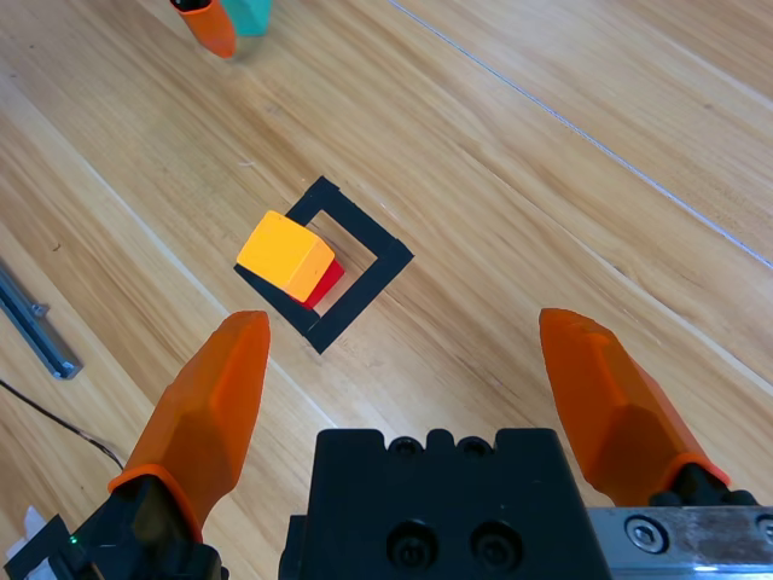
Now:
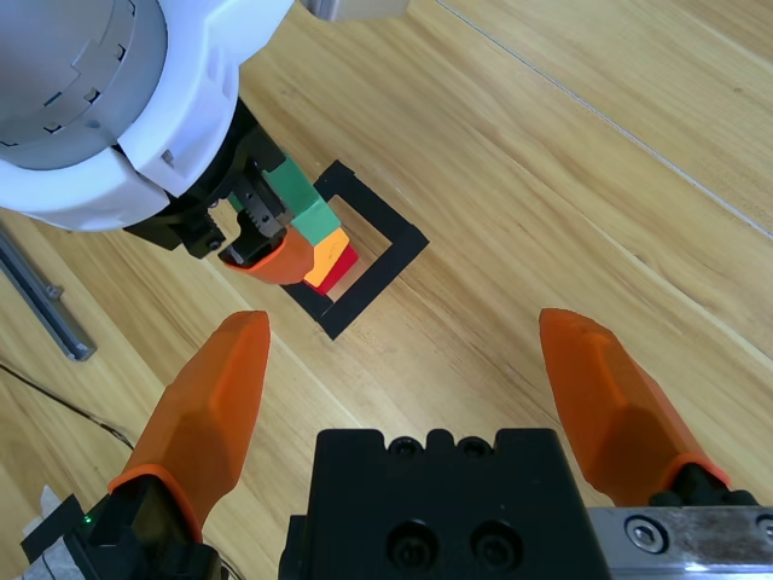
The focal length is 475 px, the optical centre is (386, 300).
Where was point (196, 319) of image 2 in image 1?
[183, 336]
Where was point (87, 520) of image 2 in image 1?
[73, 540]
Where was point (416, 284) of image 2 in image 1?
[401, 298]
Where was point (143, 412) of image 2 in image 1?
[130, 429]
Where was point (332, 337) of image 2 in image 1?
[319, 351]
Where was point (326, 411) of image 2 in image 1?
[314, 425]
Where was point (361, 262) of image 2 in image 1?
[347, 277]
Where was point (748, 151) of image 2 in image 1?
[719, 165]
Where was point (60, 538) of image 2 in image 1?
[45, 560]
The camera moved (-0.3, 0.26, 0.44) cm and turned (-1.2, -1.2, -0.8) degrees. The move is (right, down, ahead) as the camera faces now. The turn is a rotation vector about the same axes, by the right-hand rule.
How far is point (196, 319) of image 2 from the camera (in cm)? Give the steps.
Match in image 1: (183, 336)
Lens distortion: small
Corrected for the turn = (183, 336) rotated by (1.2, 1.2, 0.8) degrees = (195, 323)
Disparity in y = 323 - 319 = 4 px, too small to triangulate
Estimated depth ≈ 37.1 cm
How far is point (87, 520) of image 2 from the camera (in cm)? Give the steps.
Match in image 1: (73, 540)
Lens distortion: small
Corrected for the turn = (73, 540) rotated by (1.2, 1.2, 0.8) degrees = (87, 520)
Disparity in x = 87 - 87 = 0 px, too small to triangulate
Estimated depth ≈ 34.4 cm
